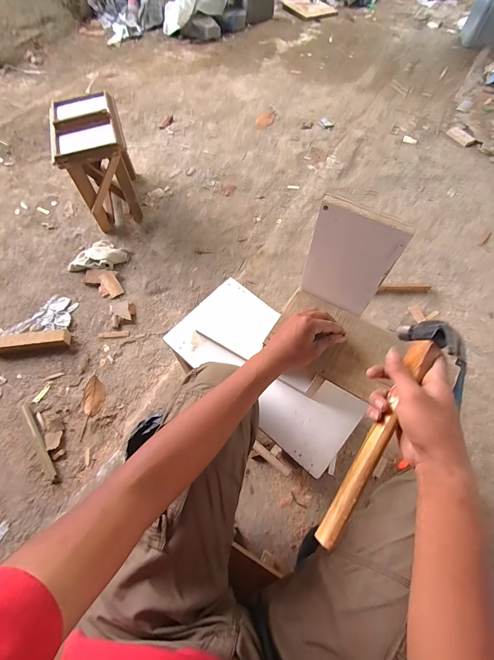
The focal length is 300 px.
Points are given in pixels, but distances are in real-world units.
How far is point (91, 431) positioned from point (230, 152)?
129.0cm

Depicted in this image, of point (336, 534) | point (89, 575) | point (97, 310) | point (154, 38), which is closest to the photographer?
point (89, 575)

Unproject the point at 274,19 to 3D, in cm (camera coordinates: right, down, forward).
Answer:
(18.3, -212.0, 205.4)

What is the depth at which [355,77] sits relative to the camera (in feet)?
5.57

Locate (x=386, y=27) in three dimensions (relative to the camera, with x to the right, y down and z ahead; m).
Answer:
(0.927, -2.004, 1.999)

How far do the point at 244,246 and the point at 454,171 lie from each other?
101.5 centimetres

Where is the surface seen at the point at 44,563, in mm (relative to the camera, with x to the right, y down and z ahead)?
(-157, 181, 234)

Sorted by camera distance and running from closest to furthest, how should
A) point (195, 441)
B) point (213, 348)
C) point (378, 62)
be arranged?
point (195, 441), point (213, 348), point (378, 62)

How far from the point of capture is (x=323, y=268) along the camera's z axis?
19.32 inches

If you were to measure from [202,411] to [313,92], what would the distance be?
1893 mm

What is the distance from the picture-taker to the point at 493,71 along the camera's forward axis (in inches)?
64.30

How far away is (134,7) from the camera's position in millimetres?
1967

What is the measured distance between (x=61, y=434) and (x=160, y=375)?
304 mm

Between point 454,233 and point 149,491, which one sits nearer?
point 149,491

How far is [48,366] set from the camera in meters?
0.93

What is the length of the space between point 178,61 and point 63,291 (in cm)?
166.9

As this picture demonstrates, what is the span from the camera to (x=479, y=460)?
0.81m

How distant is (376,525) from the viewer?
434 millimetres

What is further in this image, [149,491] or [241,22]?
[241,22]

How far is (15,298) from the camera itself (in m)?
1.05

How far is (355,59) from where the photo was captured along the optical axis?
1795 millimetres

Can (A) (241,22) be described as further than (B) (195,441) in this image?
Yes

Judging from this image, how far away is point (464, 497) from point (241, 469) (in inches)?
12.01
